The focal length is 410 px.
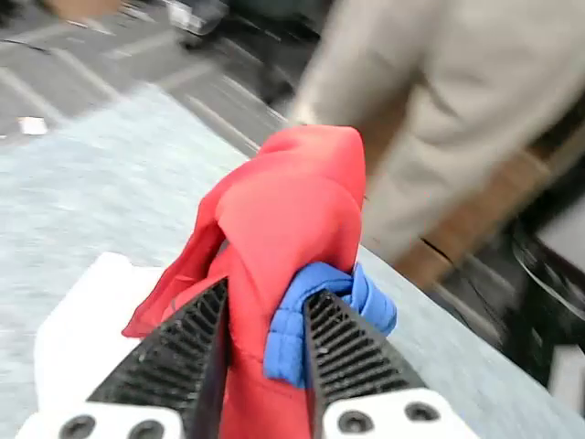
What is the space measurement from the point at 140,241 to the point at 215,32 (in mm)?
1669

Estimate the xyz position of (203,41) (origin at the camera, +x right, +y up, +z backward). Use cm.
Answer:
(-34.5, 76.0, -184.8)

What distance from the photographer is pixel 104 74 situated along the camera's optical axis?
161.5 centimetres

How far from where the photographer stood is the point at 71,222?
1.474ft

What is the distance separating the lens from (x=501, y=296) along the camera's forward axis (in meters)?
1.38

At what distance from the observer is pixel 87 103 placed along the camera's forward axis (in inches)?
58.70

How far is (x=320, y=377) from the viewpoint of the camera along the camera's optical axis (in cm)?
9.0

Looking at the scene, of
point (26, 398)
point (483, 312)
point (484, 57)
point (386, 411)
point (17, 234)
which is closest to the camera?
point (386, 411)

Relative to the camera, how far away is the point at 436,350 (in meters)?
0.43

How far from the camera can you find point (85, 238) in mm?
440

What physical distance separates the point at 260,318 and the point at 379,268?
1.263ft

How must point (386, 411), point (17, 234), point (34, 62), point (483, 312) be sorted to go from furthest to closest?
point (34, 62), point (483, 312), point (17, 234), point (386, 411)

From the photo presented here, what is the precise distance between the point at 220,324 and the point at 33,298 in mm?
359

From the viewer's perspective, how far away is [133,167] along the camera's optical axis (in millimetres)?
515

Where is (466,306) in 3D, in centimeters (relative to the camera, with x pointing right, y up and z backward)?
(58.9, -29.6, -132.9)

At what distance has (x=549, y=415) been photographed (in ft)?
1.32

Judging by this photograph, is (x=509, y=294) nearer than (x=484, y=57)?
No

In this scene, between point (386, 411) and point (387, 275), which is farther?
point (387, 275)

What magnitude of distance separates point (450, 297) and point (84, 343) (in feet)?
4.01

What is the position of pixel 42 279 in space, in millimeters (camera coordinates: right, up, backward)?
(-230, -63, -403)

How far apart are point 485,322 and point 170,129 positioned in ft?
3.84

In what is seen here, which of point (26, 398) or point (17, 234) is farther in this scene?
point (17, 234)

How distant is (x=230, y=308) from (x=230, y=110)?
5.165 feet
